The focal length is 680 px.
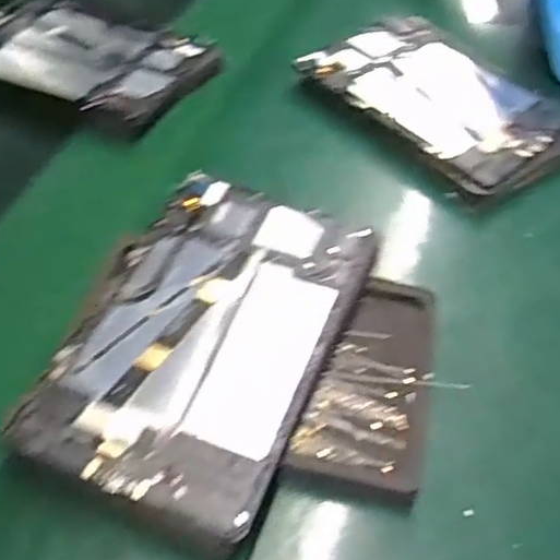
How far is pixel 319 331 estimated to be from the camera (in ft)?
1.436

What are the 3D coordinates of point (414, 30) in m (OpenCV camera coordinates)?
(0.146, -0.272, 0.720)

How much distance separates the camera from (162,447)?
39.4 centimetres

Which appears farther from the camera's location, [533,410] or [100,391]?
[533,410]

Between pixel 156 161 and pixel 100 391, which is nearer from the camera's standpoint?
pixel 100 391

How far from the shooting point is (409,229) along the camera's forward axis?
586 mm

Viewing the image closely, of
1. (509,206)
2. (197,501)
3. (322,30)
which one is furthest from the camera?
(322,30)

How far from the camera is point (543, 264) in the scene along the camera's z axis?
1.790 ft

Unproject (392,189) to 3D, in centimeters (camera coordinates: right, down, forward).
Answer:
(10.1, -8.1, 60.3)

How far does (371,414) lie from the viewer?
1.461ft

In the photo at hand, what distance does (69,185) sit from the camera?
0.604m

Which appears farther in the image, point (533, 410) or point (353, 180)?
point (353, 180)

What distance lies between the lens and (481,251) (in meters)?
0.565

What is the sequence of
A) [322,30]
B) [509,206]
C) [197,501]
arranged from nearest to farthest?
[197,501]
[509,206]
[322,30]

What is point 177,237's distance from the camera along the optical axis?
49.3 cm

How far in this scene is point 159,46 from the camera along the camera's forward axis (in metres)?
0.699

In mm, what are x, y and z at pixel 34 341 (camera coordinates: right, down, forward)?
(-203, 50, 570)

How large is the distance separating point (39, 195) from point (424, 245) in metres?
0.336

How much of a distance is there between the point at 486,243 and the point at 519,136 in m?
0.118

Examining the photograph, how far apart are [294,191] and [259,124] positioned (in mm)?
78

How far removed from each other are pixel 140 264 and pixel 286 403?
148 millimetres

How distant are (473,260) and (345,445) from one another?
215mm

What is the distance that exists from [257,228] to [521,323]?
0.217m
